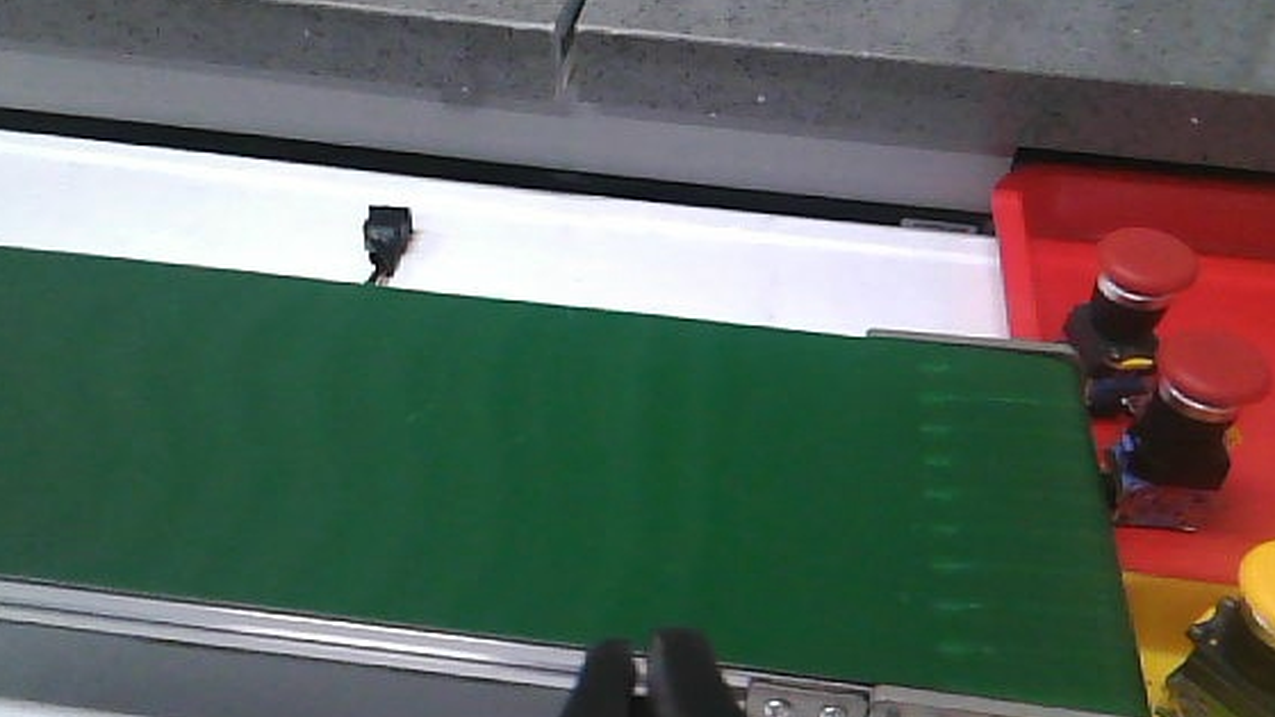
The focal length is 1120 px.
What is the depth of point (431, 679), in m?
0.34
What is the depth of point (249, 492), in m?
0.36
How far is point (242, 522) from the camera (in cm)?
34.7
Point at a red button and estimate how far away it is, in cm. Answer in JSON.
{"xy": [1139, 258], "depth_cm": 43.3}
